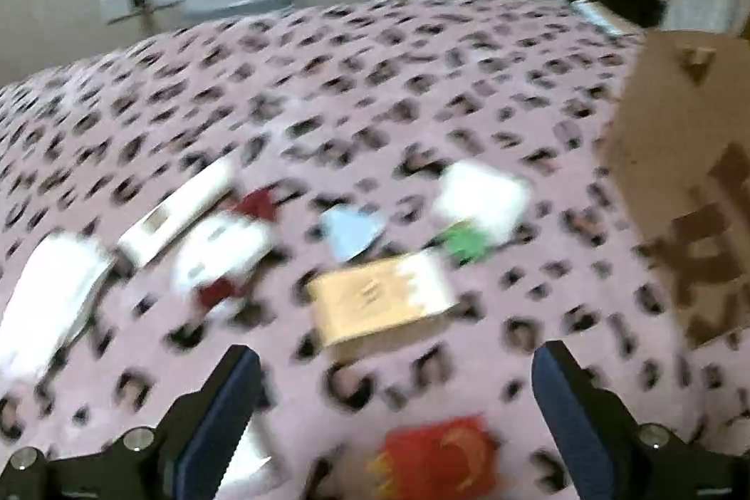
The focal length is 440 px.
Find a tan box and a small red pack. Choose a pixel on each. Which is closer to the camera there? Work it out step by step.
Tan box: at (381, 300), depth ≈ 26.8 cm
Small red pack: at (438, 461), depth ≈ 21.7 cm
Comparison: 21.7 < 26.8
Closer to the camera: small red pack
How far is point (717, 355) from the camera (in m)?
0.299
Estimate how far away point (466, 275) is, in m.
0.330
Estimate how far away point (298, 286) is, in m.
0.314
